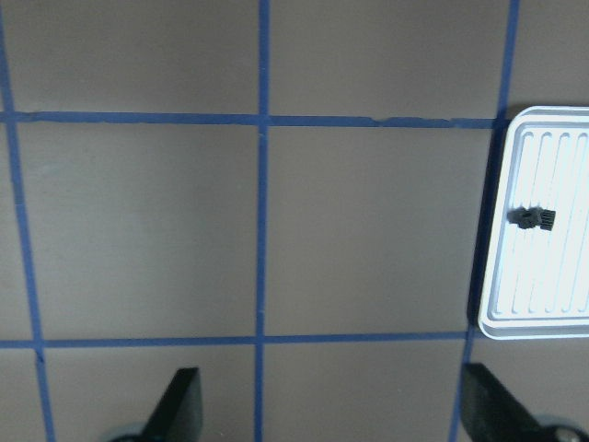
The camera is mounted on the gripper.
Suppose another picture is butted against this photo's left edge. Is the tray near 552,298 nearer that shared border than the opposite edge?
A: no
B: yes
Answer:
A: no
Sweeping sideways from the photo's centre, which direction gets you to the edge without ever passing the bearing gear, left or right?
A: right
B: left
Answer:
B: left
